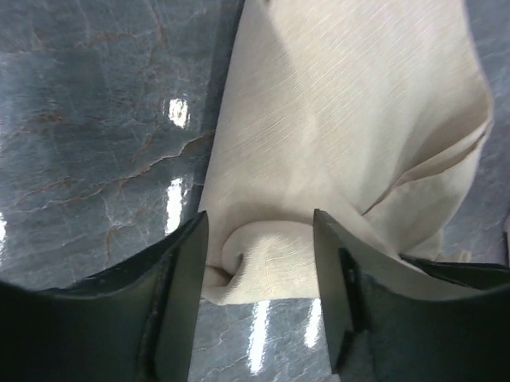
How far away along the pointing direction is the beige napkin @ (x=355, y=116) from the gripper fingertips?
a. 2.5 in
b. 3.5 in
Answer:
b
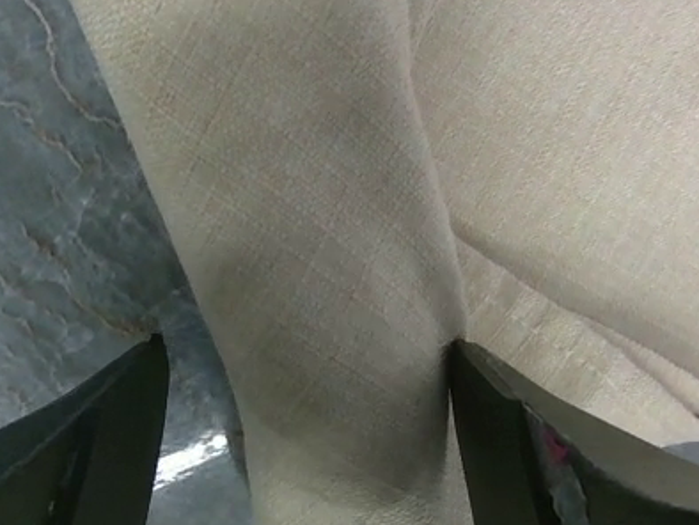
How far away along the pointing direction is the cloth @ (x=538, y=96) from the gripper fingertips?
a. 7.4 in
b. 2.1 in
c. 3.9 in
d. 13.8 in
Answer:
b
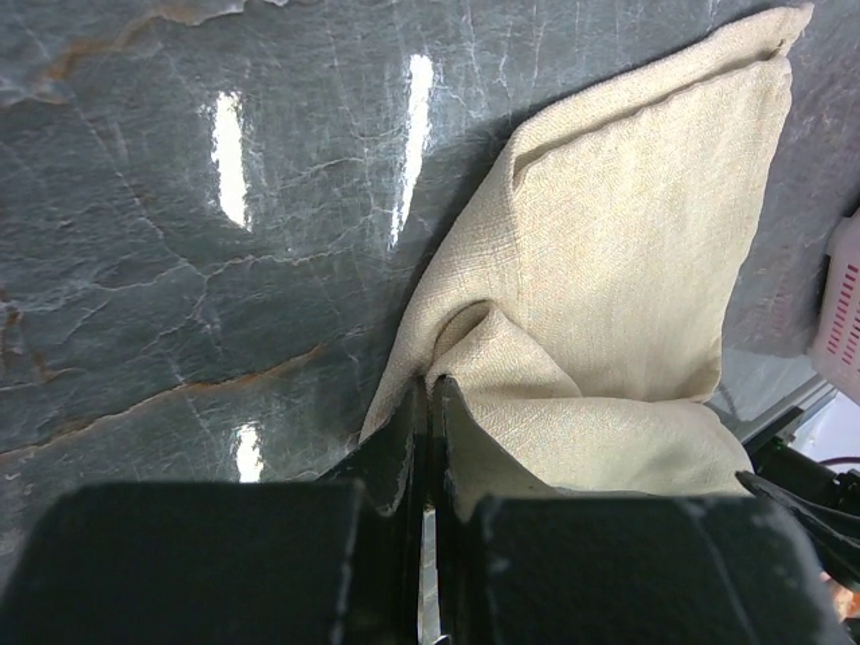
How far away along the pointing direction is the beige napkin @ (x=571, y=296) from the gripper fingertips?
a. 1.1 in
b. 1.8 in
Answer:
b
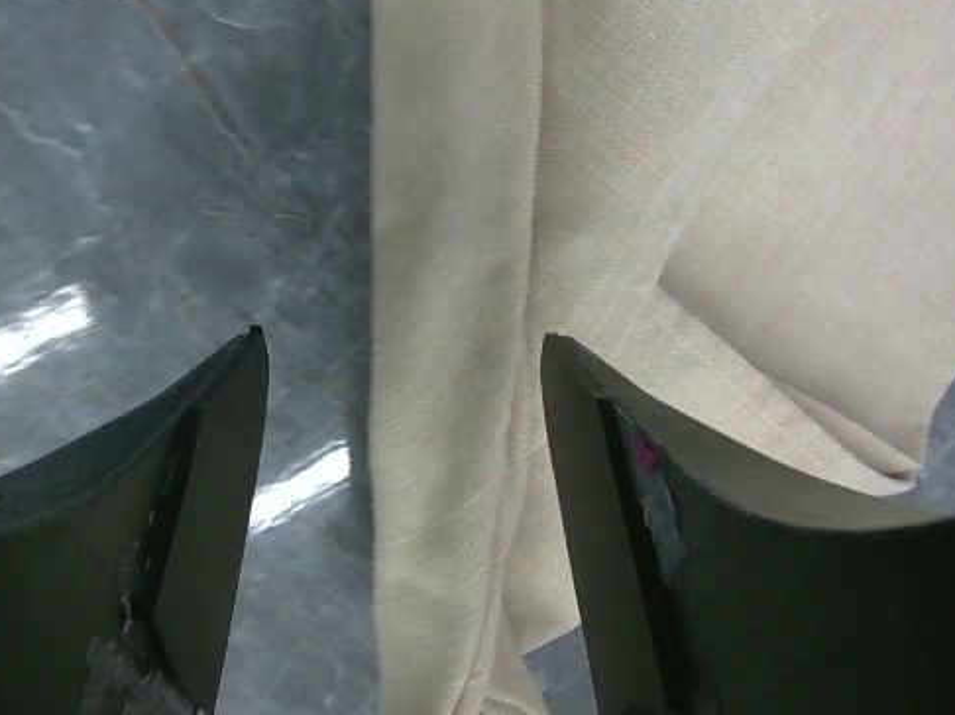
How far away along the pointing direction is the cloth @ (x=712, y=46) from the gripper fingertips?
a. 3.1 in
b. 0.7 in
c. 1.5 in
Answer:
a
